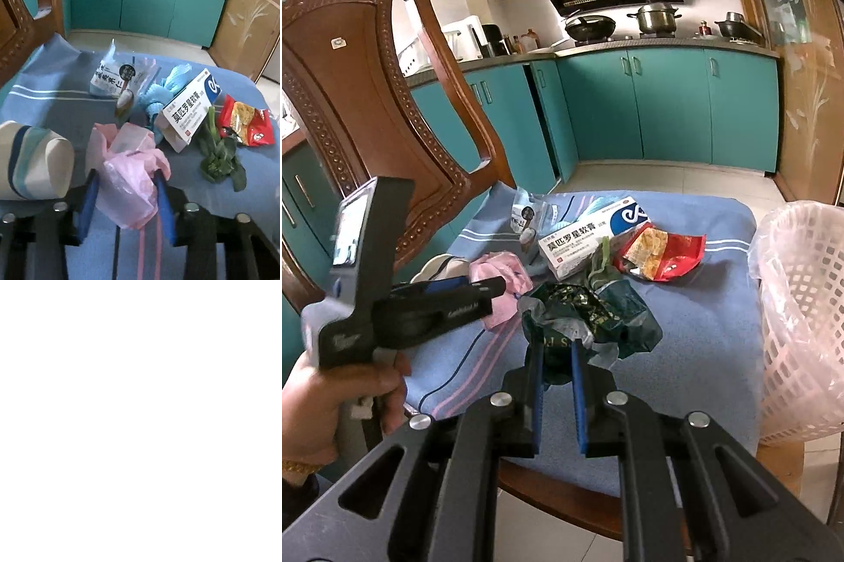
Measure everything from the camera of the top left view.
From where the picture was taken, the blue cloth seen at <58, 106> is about 0.204 m away.
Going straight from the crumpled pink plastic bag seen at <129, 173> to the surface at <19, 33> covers 0.194 m.
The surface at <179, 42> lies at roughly 1.391 m from the camera.
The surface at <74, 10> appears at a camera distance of 1.073 m.
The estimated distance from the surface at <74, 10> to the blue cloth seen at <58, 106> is 1.396 m.
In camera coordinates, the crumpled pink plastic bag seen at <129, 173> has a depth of 0.104 m.
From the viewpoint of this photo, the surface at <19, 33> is 0.138 m away.
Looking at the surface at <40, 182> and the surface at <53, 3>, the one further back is the surface at <53, 3>.
